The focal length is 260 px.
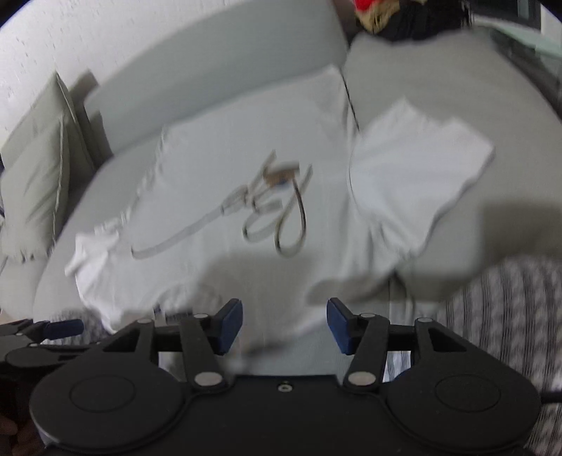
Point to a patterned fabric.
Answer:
[492,315]

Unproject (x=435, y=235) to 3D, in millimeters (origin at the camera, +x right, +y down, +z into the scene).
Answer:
(120, -6, 189)

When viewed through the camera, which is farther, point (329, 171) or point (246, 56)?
point (246, 56)

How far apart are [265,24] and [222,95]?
0.686 ft

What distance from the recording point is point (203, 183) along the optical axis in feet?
1.254

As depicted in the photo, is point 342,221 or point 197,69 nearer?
point 342,221

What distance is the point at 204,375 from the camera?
57 mm

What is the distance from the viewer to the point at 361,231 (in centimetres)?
23.2

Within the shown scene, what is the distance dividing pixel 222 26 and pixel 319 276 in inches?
24.43

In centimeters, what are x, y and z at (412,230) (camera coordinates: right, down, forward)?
(10.4, -1.0, 20.1)

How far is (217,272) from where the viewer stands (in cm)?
25.5

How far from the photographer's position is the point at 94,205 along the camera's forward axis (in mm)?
532

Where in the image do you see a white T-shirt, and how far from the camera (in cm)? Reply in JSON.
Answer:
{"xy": [245, 140], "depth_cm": 41.8}

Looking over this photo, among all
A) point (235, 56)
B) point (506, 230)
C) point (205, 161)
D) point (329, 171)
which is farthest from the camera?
point (235, 56)

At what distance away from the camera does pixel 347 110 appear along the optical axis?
387mm

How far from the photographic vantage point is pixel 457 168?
0.196 metres

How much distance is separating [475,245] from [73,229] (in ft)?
2.572

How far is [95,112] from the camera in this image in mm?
628

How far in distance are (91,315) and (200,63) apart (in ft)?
1.961
